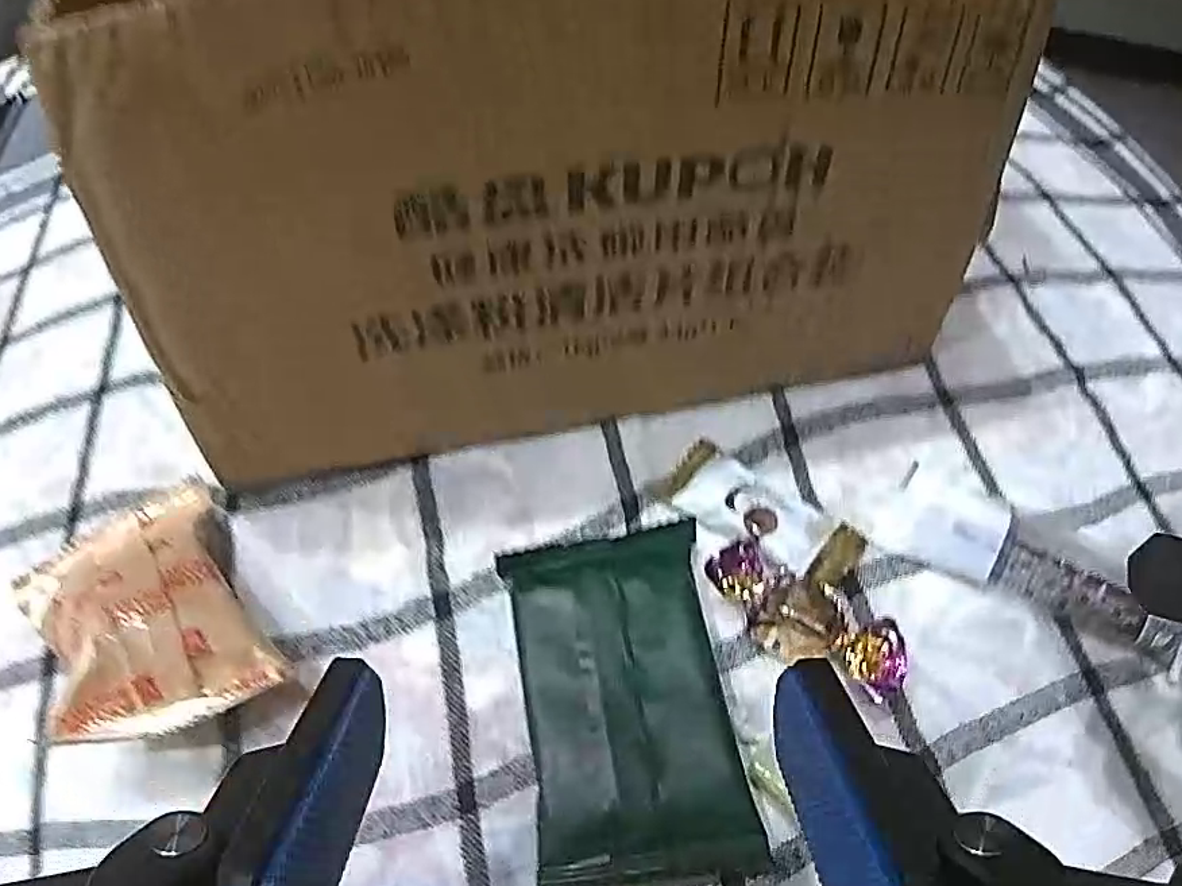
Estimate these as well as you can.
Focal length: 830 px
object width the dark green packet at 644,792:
1.8 in.
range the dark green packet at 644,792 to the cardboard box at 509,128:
5.8 in.
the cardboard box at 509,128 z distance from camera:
6.3 in.
